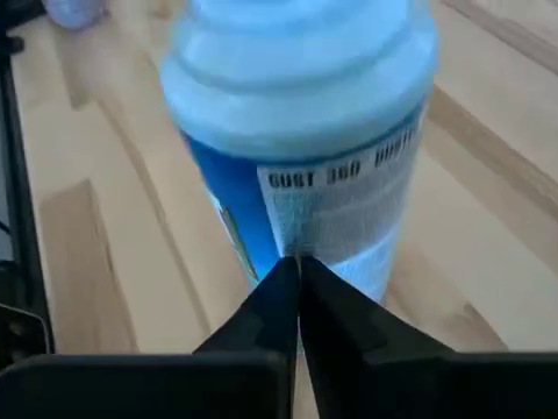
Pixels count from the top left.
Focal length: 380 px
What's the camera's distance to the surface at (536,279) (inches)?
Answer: ~8.0 inches
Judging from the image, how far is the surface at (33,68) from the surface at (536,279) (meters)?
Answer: ~0.474 meters
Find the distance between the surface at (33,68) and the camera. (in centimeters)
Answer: ~39.0 centimeters
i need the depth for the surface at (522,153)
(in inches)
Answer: ~9.5 inches
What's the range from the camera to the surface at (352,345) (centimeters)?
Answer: ~6.4 centimeters
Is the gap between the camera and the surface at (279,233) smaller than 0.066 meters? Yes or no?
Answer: no
